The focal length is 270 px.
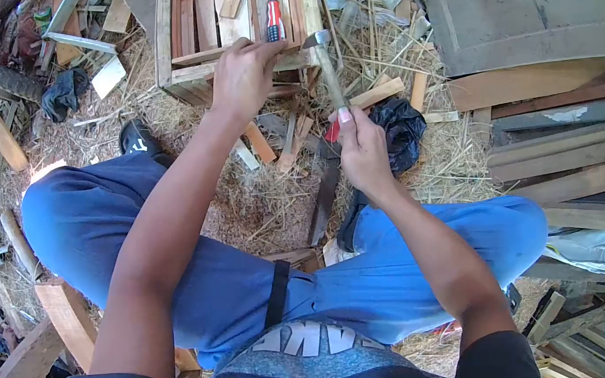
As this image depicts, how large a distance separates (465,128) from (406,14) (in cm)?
38.7

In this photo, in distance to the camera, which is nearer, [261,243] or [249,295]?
[249,295]

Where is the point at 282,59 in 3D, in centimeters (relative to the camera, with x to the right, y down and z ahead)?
(-3.0, -20.4, 39.3)

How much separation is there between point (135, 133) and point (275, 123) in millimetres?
375

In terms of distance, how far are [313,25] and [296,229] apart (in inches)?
20.58

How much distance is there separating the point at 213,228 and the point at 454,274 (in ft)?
2.020

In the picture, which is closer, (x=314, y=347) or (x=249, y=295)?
(x=314, y=347)

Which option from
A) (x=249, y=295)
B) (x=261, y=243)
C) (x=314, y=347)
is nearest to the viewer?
(x=314, y=347)

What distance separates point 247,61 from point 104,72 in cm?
65.4

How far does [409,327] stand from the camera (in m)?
0.391

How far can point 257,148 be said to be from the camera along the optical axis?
660 millimetres

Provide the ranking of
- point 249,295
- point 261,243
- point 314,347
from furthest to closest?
1. point 261,243
2. point 249,295
3. point 314,347

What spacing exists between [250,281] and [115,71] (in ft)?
2.327

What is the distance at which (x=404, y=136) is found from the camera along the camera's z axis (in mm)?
658

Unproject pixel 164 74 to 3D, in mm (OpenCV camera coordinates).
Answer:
(-224, -184, 371)

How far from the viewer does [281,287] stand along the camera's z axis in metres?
0.418

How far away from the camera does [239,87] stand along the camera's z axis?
1.018ft

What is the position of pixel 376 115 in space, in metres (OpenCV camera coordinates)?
(0.172, -0.169, 0.598)

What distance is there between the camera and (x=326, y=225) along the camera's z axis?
2.391 ft

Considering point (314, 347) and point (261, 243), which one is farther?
point (261, 243)

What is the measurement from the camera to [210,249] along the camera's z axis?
0.384 m

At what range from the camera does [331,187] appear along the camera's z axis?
0.700m

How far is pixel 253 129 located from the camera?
643mm
